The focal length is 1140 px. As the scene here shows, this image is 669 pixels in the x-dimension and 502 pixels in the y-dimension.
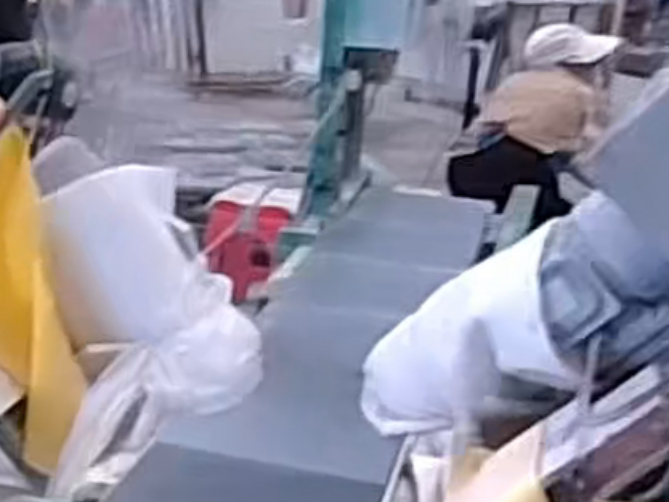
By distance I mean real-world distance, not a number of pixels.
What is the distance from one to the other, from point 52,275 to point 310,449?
0.409 m

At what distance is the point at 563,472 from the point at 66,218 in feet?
2.317

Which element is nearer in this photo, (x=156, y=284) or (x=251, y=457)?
(x=251, y=457)

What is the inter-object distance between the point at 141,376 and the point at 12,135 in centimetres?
36.6

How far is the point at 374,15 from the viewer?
2.444m

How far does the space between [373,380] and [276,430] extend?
18.2cm

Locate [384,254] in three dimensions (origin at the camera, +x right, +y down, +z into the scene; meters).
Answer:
(0.100, 0.008, 2.392)

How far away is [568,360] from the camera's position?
1.440 metres

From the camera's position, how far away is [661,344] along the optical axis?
1.436 m

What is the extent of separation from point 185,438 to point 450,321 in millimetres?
365

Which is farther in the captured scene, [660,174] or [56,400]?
[56,400]

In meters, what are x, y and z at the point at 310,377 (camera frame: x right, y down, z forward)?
(-0.034, 0.177, 1.598)

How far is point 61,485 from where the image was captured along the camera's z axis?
58.12 inches

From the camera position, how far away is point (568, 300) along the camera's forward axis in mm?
1376

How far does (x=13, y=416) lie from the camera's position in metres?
1.545

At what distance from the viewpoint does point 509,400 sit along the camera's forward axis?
60.03 inches

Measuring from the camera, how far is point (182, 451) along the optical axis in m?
1.359

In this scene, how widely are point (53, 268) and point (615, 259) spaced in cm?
70.4

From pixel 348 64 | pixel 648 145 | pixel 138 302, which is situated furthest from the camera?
pixel 348 64

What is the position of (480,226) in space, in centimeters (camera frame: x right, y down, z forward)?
(32.3, -5.2, 263.4)

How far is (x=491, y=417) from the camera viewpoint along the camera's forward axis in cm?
149.3

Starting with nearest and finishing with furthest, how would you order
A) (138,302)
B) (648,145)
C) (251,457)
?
(648,145) → (251,457) → (138,302)
